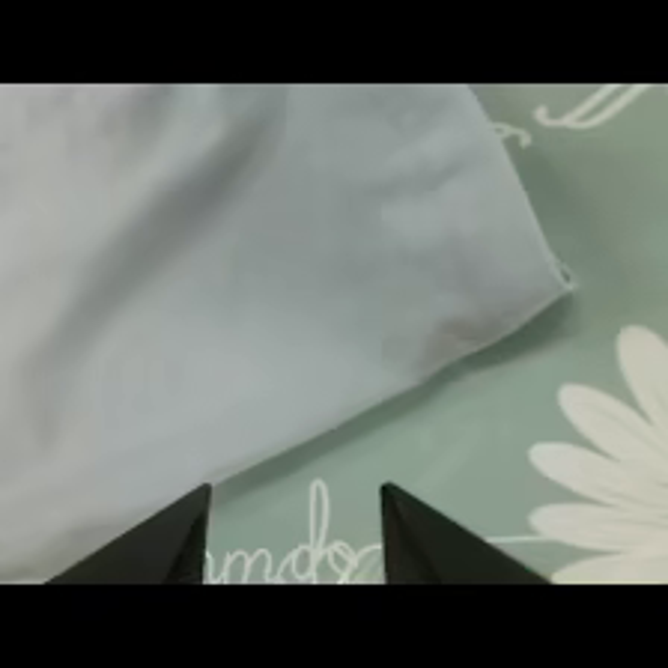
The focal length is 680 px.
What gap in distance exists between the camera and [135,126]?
246 millimetres

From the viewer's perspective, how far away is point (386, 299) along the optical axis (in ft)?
0.717

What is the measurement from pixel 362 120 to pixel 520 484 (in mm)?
120

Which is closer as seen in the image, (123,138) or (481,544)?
(481,544)

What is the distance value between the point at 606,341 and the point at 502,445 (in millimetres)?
44

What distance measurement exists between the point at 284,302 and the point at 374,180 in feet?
0.175

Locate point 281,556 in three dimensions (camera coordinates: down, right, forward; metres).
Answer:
(0.073, -0.003, 0.271)

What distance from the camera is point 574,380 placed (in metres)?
0.193

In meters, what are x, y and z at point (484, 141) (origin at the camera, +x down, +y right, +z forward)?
(-0.062, 0.053, 0.185)

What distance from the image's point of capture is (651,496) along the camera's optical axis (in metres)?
0.190

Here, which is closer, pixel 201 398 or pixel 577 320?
pixel 577 320

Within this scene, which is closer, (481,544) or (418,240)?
(481,544)

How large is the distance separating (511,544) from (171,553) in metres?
0.117

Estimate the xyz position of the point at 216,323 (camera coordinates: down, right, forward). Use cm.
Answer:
(-1.8, -2.8, 25.5)

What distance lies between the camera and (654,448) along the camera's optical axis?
0.611 feet

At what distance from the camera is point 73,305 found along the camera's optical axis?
29.0cm

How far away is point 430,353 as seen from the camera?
0.213m

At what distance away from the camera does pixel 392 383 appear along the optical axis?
22.3cm

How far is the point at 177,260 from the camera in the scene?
25.6 centimetres

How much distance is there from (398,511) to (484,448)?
0.053 m

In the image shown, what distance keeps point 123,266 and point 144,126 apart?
0.055 m
